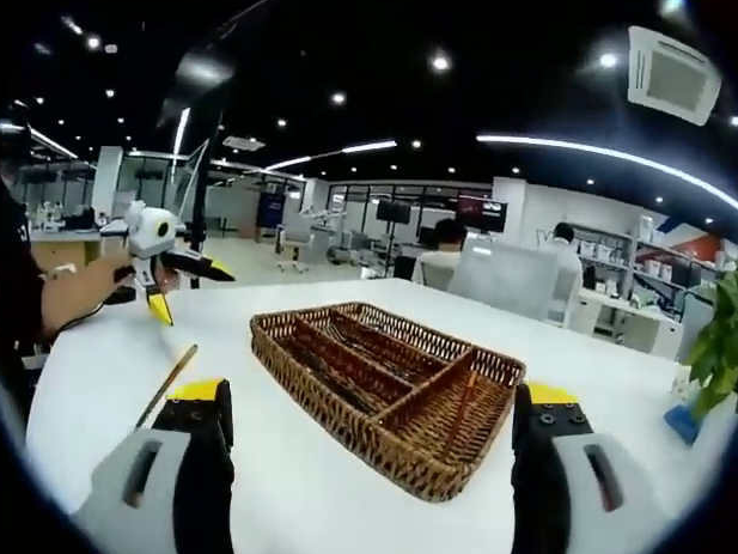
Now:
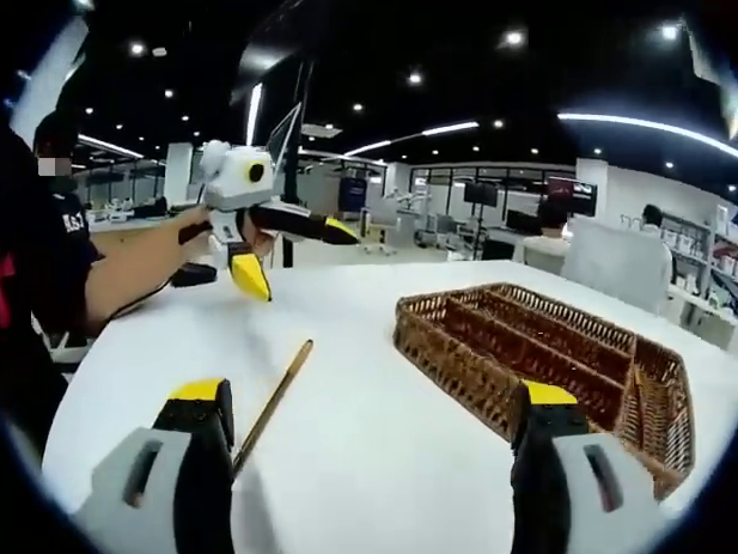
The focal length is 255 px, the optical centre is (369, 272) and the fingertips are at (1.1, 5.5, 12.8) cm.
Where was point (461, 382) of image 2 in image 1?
[296, 386]
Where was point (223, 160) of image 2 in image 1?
[140, 219]
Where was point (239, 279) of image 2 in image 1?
[153, 310]
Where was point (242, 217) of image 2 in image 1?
[154, 261]
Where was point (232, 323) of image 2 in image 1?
[149, 334]
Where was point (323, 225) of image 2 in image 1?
[209, 267]
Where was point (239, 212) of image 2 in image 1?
[153, 258]
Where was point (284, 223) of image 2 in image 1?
[183, 264]
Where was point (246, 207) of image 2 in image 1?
[157, 254]
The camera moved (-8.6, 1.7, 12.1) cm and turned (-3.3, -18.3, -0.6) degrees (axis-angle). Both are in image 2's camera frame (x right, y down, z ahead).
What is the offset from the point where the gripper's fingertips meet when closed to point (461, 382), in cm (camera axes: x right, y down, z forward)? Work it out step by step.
In image 1: (296, 386)
Lens distortion: too large to triangulate
Depth by eye ≈ 18.9 cm
Right of the camera ≈ 7.7 cm
Down from the camera ≈ 9.2 cm
From the fingertips = (right, down, depth) − fingertips = (7.7, 9.2, 18.9) − (1.1, 5.5, 12.8) = (6.6, 3.7, 6.1) cm
If I closed now, would that point be between the fingertips? no
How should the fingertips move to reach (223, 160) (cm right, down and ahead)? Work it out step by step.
In image 1: (140, 219)
Lens distortion: large, but it mostly cancels out here
Without the rotation = (140, 219) rotated by (3.3, 18.3, 0.6) degrees = (256, 213)
Parallax in y = 213 − 160 = 53 px
Pixels from centre = 213 − 272 = -59 px
Depth = (focal length × move down − pixels from centre × move ahead) ÷ parallax = (255 × 1.7 − (-59) × 12.1) ÷ 53 = (433.5 − (-713.9)) ÷ 53 = 1147.4 ÷ 53 = 21.6 cm
Right of the camera ≈ -15.3 cm
Down from the camera ≈ -11.7 cm
From the fingertips = (right, down, depth) − fingertips = (-15.3, -11.7, 21.6) − (1.1, 5.5, 12.8) = (-16.4, -17.2, 8.8) cm
If I closed now, would that point be between the fingertips? no
